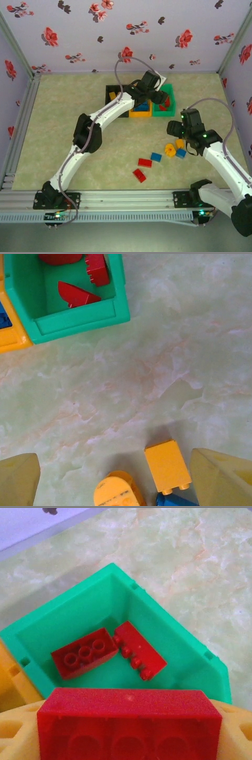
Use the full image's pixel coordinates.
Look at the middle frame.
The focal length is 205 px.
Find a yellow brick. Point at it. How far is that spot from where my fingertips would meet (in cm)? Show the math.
Where the fingertips would meet: at (113, 460), depth ~ 9.3 cm
Yellow brick: at (167, 466), depth ~ 18.5 cm
Ahead = object depth - fingertip depth = 18.5 - 9.3 = 9.2 cm
Right of the fingertips ~ 5.1 cm
Down from the fingertips ~ 4.2 cm
Total distance = sqrt(ahead**2 + right**2 + down**2) = sqrt(9.2**2 + 5.1**2 + 4.2**2) = 11.3 cm
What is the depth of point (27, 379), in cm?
27.1
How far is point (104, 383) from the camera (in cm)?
24.9
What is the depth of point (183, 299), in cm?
25.3
